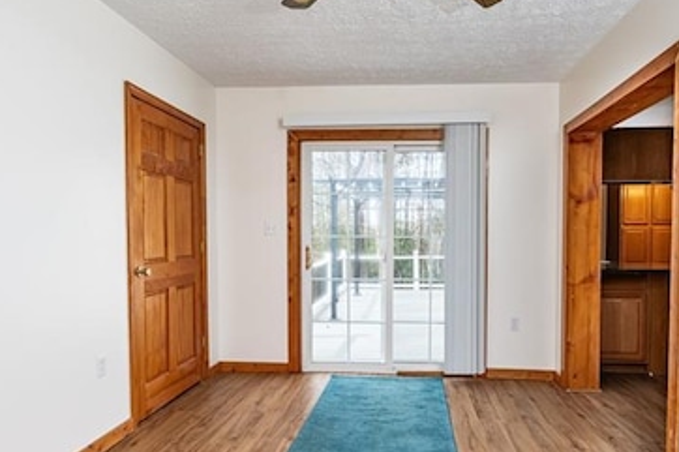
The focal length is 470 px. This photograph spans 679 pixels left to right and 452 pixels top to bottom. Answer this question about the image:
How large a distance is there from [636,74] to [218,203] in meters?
3.20

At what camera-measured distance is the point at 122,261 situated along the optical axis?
9.33ft

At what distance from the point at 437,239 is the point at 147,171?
7.51 ft

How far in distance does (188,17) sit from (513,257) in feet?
9.44

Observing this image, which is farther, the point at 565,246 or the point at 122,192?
the point at 565,246

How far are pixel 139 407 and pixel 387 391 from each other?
5.56 ft

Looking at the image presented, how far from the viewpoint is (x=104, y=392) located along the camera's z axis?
2.63 meters

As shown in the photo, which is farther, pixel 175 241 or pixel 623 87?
pixel 175 241

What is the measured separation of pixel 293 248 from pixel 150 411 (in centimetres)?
163

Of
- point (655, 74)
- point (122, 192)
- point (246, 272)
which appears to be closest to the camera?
point (655, 74)

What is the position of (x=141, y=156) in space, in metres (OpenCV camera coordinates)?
(-1.22, -0.42, 3.09)

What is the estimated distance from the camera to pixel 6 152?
2.07m

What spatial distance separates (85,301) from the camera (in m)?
2.50

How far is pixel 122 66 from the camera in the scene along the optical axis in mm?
2889

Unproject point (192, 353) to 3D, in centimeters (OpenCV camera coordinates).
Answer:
(-112, 100, 368)

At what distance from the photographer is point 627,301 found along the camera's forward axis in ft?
12.2

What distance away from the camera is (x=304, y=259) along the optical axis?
408 cm

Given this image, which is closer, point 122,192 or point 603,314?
point 122,192

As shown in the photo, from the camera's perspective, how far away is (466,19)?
106 inches

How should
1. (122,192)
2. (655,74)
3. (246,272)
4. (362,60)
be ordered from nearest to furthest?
(655,74)
(122,192)
(362,60)
(246,272)

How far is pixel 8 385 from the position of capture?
6.58 ft

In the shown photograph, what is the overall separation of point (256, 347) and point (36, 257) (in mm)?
2190

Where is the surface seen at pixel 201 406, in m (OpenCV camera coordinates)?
(-0.93, 1.26, 3.25)
